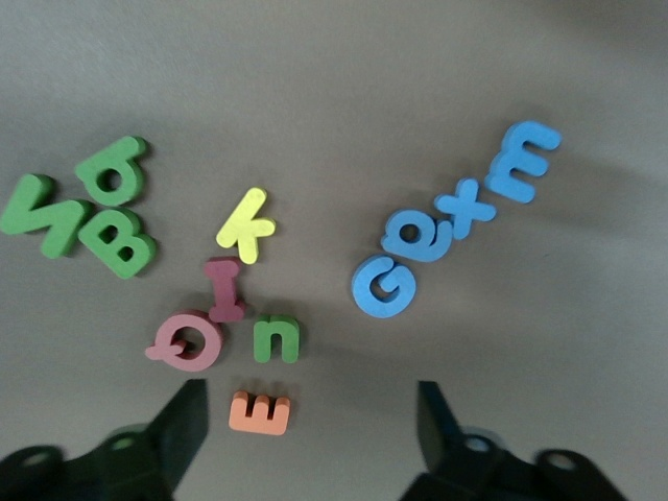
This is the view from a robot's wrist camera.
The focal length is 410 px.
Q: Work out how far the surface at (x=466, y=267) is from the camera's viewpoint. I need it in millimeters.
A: The depth is 216mm.
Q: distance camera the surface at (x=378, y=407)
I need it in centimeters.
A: I'd estimate 23cm.
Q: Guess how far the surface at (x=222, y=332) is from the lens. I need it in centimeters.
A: About 21cm from the camera.
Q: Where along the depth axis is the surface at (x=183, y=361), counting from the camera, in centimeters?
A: Approximately 21cm.
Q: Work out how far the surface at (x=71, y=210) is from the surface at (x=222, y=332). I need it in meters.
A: About 0.09m.
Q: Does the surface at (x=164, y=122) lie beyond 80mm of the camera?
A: yes
